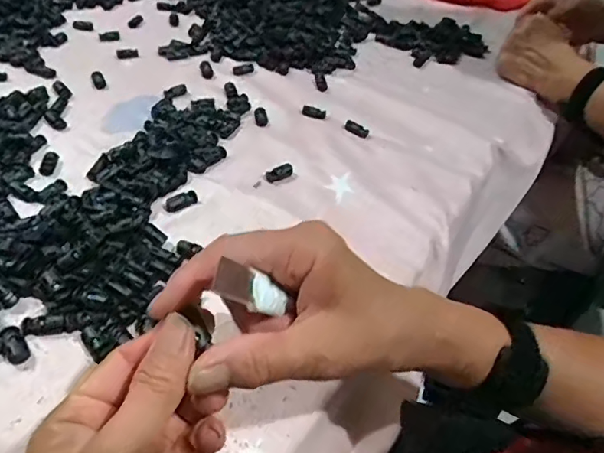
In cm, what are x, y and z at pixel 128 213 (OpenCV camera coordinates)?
(-14.5, -1.1, 42.4)

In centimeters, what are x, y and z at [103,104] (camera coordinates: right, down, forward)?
(-22.2, -13.7, 57.0)

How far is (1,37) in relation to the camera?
64.5cm

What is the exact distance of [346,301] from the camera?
0.242 m

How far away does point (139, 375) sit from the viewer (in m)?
0.208

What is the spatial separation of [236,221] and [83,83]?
0.288 m

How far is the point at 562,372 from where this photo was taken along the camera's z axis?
0.295m

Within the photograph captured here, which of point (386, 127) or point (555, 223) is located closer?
point (386, 127)

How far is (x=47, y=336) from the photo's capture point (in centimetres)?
35.0

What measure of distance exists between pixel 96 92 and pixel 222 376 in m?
0.470

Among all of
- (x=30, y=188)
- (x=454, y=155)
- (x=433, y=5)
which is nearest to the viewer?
(x=30, y=188)

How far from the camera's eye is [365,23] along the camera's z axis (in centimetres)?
75.1

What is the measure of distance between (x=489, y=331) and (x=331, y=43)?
523mm

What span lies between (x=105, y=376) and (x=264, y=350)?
71 mm

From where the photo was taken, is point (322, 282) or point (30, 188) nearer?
point (322, 282)

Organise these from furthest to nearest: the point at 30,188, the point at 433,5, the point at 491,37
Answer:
the point at 433,5 → the point at 491,37 → the point at 30,188

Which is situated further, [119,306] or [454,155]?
[454,155]

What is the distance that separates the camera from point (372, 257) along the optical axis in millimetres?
446

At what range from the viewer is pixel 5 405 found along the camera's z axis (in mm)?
314

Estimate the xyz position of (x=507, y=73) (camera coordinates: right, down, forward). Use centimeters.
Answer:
(26.4, -19.6, 65.2)

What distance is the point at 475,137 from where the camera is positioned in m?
0.549

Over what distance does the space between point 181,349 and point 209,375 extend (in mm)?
17

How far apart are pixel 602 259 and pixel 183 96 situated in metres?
0.538
